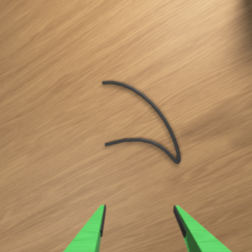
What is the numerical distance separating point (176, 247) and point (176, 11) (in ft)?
1.179

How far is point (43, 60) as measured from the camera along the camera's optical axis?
306mm

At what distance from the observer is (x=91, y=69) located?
286mm

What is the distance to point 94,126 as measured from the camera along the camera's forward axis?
0.280 m

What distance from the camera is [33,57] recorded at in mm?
310

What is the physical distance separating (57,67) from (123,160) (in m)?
0.205

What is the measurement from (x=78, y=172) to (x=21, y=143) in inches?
4.98

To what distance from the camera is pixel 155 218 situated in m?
0.253

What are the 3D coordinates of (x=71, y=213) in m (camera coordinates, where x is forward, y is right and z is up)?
(0.281, -0.094, -0.152)

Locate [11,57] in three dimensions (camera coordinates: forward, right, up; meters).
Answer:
(0.320, -0.224, 0.133)

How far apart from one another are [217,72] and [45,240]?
1.304ft

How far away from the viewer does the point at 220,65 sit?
245 millimetres

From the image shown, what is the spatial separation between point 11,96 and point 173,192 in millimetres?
338

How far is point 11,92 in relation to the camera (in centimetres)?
31.7

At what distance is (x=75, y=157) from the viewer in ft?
0.931

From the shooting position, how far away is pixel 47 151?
295mm

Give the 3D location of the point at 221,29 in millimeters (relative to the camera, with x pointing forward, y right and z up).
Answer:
(247, 139, 141)
